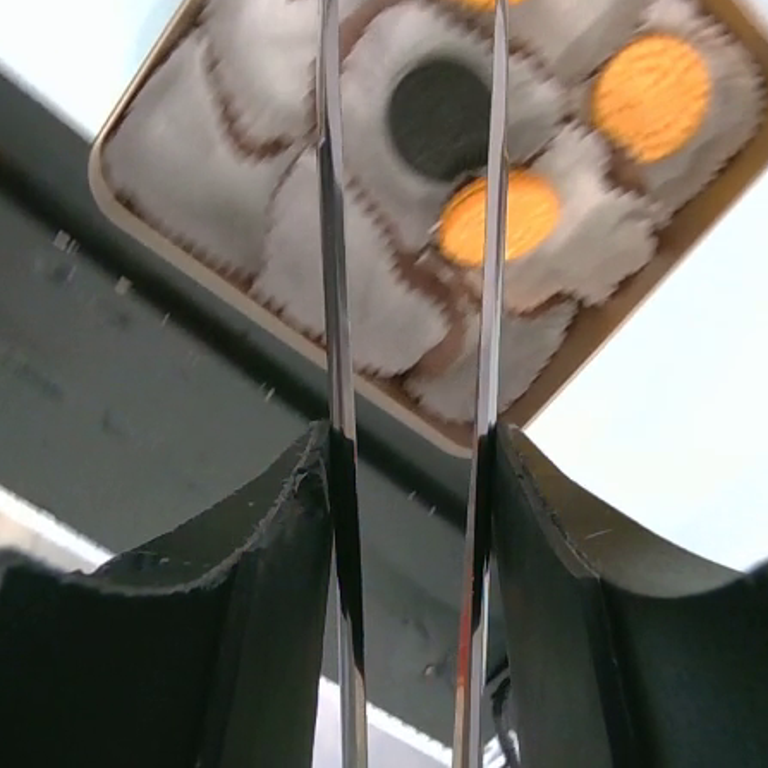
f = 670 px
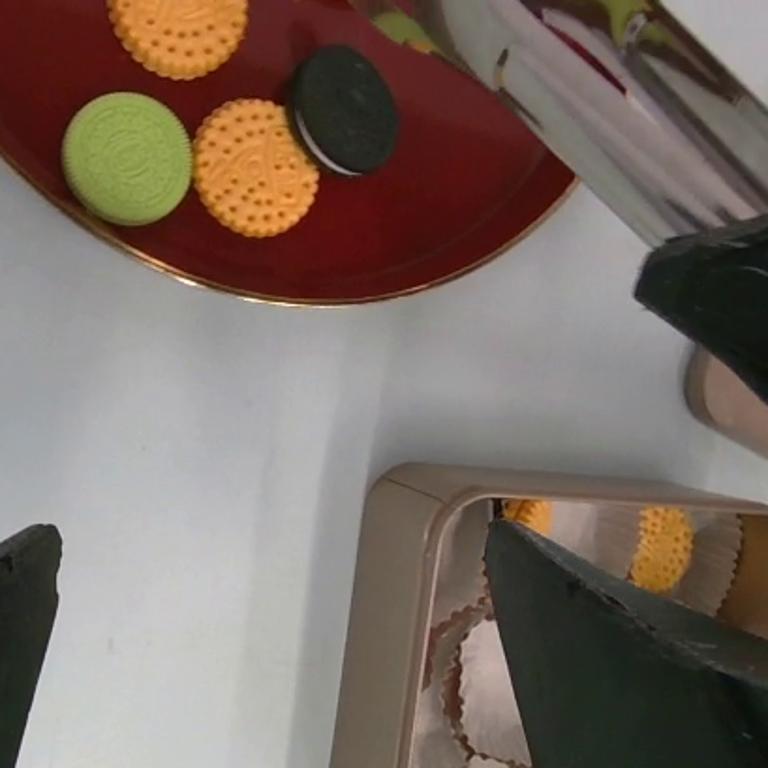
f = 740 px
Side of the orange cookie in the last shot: left.
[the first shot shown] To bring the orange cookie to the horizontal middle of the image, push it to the left.
